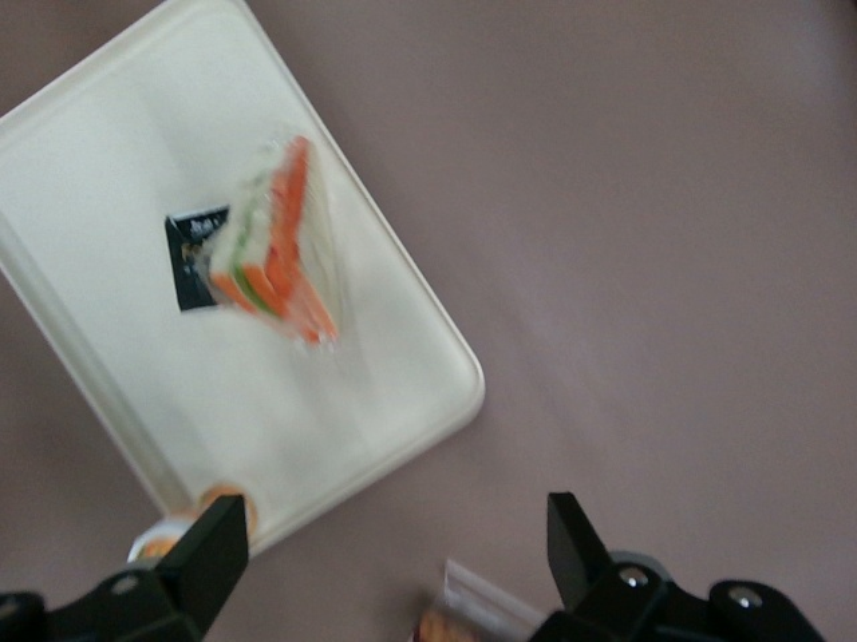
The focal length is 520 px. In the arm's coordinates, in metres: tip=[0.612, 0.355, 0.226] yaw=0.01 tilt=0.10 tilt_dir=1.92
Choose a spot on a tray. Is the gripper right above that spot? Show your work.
Tray: pixel (119, 173)
Going straight down, the gripper lands at: (434, 381)
Gap right in the image ~ -0.240 m
Gap up in the image ~ 0.165 m
Image right, in the arm's axes = (cos(yaw), sin(yaw)) = (cos(0.01), sin(0.01)) = (1.000, 0.010)
Image up, in the arm's axes = (-sin(yaw), cos(yaw)) = (-0.010, 1.000)
Move = gap right * image right + gap up * image up = -0.240 * (1.000, 0.010) + 0.165 * (-0.010, 1.000) = (-0.242, 0.163) m
New position = tip + move = (0.612, 0.355) + (-0.242, 0.163) = (0.370, 0.518) m
Length of the move = sqrt((-0.242)**2 + 0.163**2) = 0.292 m
Lined up (within 0.02 m)? 0.292 >= 0.02, so no
